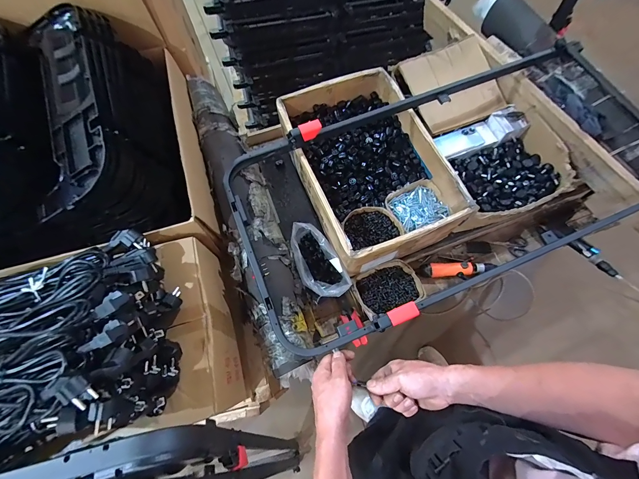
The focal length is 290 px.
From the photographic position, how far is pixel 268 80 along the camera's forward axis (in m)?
1.892

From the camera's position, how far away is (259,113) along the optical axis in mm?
1690

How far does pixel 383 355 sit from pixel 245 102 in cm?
158.8

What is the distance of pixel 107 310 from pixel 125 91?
474 mm

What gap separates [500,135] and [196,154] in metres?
0.902

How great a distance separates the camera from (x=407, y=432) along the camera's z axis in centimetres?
62.7

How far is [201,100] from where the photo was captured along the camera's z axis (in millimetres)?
833

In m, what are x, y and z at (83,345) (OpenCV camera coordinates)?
(-0.331, 0.149, 0.409)

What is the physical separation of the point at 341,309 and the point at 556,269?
108.9cm

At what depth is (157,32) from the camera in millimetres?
749

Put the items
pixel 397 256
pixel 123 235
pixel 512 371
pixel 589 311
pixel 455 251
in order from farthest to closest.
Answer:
pixel 589 311 > pixel 455 251 > pixel 397 256 > pixel 123 235 > pixel 512 371

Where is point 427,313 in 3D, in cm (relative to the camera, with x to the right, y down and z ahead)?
(53.9, 37.0, 145.8)

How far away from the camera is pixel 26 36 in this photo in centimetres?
65.1

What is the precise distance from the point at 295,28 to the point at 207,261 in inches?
50.69

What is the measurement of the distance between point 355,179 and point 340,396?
1.931 feet

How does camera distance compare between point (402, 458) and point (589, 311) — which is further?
point (589, 311)

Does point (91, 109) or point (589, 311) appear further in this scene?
point (589, 311)

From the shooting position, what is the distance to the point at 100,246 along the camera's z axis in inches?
21.60

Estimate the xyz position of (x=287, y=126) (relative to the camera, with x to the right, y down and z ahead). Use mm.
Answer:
(-89, -314, 811)

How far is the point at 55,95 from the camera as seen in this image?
59.2 centimetres

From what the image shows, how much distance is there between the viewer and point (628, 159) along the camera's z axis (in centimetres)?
79.9

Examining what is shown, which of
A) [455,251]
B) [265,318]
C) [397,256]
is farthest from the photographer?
[455,251]

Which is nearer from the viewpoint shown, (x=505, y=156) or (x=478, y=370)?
(x=478, y=370)
